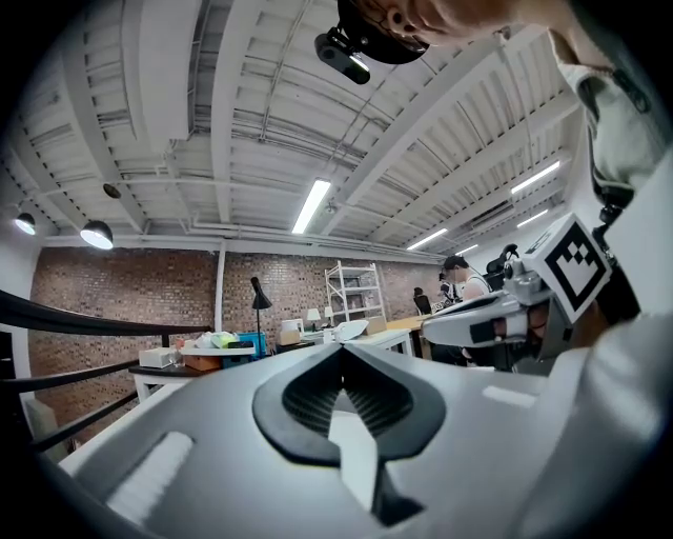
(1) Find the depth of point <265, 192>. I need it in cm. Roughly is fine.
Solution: about 235 cm
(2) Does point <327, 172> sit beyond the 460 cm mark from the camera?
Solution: no
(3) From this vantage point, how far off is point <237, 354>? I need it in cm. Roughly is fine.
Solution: about 65 cm
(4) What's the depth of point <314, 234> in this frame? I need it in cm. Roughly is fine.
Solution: about 333 cm
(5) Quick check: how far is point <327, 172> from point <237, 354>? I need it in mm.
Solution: about 2493 mm
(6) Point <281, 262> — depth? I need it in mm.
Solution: about 3276 mm
